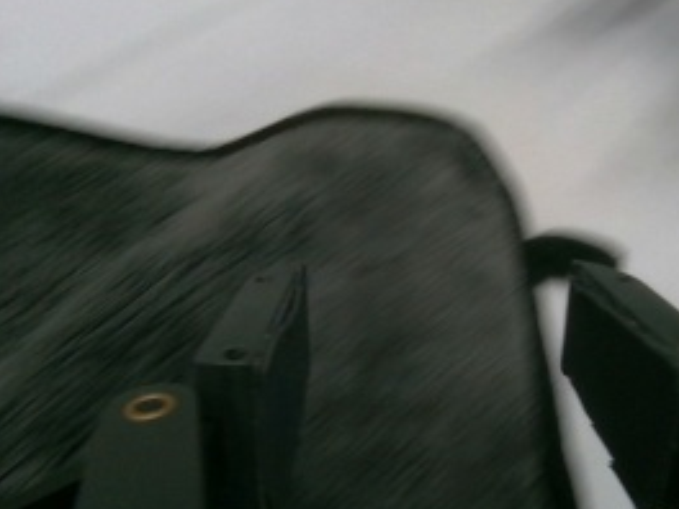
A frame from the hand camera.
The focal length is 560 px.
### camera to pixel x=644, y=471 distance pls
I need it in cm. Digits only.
7.4

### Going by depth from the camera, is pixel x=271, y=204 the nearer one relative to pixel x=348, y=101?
yes

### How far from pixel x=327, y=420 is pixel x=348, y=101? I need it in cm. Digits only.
12.5

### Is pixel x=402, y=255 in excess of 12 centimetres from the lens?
yes

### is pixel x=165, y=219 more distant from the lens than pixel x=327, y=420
yes

